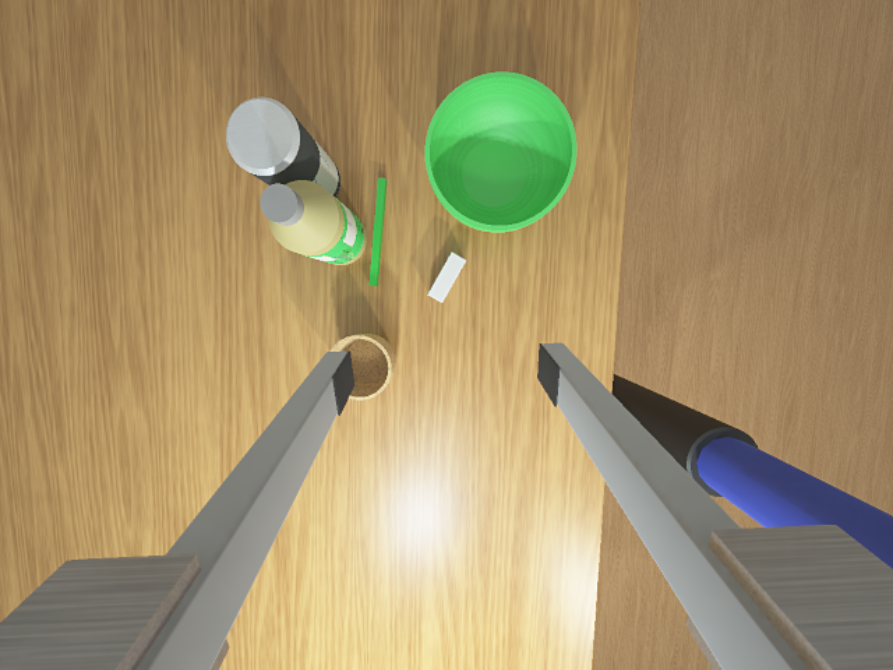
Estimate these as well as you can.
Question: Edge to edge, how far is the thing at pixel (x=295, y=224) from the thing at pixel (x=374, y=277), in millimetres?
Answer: ~10 mm

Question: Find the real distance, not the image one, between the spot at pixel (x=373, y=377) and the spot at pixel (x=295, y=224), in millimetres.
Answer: ~209 mm

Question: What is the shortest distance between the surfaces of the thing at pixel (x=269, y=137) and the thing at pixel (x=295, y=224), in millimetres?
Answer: ~6 mm

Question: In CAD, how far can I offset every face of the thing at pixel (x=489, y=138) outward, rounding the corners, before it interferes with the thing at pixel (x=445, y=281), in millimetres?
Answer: ~35 mm

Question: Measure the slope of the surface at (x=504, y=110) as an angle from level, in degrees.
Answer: ~52 degrees

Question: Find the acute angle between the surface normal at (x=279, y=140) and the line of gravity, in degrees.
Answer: ~0 degrees

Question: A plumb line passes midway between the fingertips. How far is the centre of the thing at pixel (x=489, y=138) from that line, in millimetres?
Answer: ~185 mm

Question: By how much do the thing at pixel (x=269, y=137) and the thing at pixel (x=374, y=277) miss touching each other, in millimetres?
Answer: ~46 mm

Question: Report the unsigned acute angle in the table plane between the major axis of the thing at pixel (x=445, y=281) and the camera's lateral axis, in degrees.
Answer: ~60 degrees

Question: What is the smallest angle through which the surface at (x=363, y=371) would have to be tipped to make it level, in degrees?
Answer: ~1 degree

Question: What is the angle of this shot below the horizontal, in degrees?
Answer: ~85 degrees

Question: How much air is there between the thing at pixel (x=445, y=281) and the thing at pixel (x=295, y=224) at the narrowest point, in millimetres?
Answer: ~96 mm

